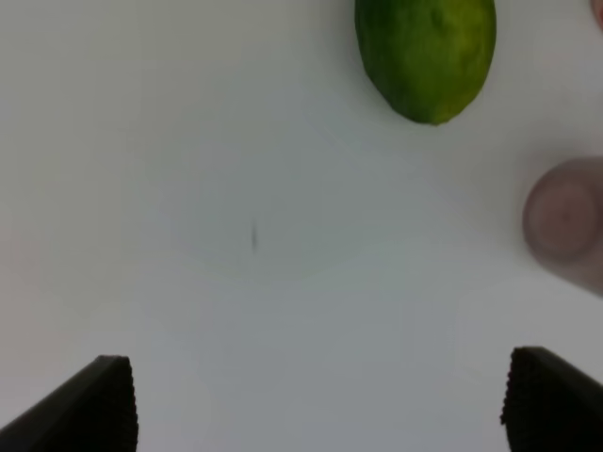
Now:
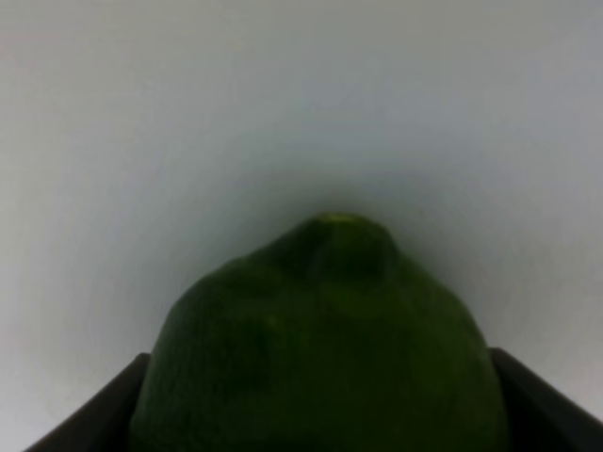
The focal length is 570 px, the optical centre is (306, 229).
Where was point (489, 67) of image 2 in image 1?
out of view
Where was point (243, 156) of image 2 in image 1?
out of view
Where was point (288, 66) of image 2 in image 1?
out of view
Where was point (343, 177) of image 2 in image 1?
out of view
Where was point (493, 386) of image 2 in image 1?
on the gripper
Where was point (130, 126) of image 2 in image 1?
out of view
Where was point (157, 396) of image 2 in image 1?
on the gripper
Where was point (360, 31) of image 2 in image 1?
out of view
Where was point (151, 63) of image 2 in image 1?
out of view
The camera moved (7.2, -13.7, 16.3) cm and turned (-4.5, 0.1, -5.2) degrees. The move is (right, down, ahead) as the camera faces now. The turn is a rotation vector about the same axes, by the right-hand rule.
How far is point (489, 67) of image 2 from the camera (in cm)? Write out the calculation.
Same point in image 1: out of view, so can't triangulate
Estimated depth ≈ 10.7 cm
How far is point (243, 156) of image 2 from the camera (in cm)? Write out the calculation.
Same point in image 1: out of view, so can't triangulate
Estimated depth ≈ 10.8 cm
